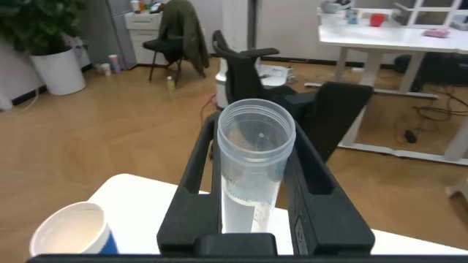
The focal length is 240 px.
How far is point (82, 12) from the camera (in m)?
2.541
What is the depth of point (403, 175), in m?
1.374
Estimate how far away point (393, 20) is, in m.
1.516
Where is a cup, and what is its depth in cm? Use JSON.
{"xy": [74, 233], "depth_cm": 28.0}
